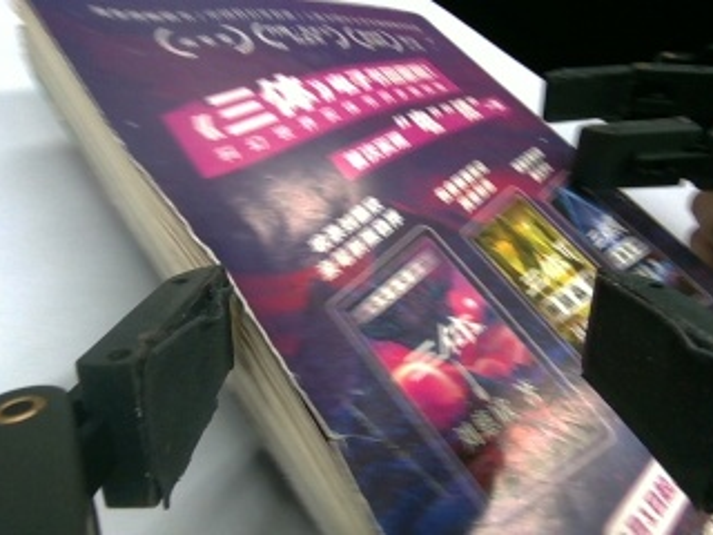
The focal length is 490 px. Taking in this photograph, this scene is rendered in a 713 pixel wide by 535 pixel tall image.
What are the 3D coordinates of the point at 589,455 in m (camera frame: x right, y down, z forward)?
(0.073, 0.059, 0.150)

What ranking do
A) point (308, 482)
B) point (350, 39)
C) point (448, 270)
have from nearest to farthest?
point (308, 482), point (448, 270), point (350, 39)

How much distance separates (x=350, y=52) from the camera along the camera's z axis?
9.88 inches

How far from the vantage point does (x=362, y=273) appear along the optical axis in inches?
6.52

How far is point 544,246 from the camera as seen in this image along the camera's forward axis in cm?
20.4

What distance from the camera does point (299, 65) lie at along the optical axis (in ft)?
0.738

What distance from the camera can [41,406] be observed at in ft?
0.206

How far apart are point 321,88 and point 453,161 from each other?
0.069 m

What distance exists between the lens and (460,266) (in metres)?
0.183

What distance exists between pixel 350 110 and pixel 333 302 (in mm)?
105

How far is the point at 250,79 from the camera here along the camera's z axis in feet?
0.672

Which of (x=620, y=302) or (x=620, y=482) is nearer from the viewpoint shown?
(x=620, y=302)

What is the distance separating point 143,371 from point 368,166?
0.479ft

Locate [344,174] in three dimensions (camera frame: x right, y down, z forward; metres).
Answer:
(-0.005, -0.036, 0.190)

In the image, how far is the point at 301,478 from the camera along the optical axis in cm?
13.4

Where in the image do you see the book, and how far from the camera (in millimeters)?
(424,224), 190 millimeters

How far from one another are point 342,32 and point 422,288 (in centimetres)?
16.7

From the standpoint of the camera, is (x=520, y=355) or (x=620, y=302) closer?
(x=620, y=302)
